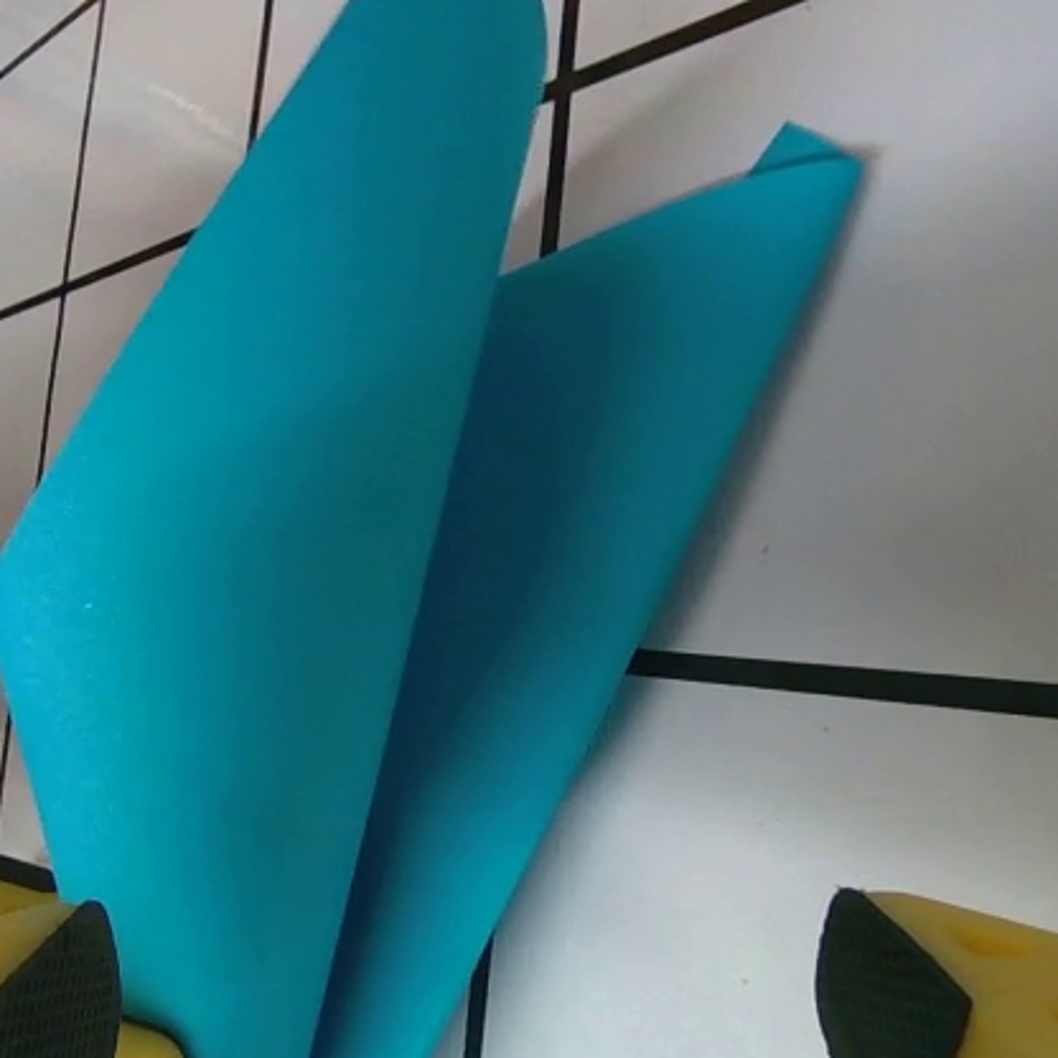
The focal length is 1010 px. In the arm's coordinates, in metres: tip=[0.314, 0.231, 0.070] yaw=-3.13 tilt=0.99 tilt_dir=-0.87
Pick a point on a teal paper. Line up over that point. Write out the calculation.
Teal paper: at (212, 598)
Spot straight below the gripper: (772, 910)
Offset right in the image: about -0.027 m
Offset up in the image: about 0.037 m
Image right, in the arm's axes = (cos(yaw), sin(yaw)) = (cos(-3.13), sin(-3.13)) = (-1.000, -0.012)
Image up, in the arm's axes = (-sin(yaw), cos(yaw)) = (0.012, -1.000)
Move = offset right * image right + offset up * image up = -0.027 * (-1.000, -0.012) + 0.037 * (0.012, -1.000) = (0.027, -0.037) m
Goal = tip + move = (0.314, 0.231) + (0.027, -0.037) = (0.341, 0.194) m
Distance to move = sqrt(0.027^2 + (-0.037)^2) = 0.046 m
Already lined up (within 0.02 m)? 0.046 >= 0.02, so no
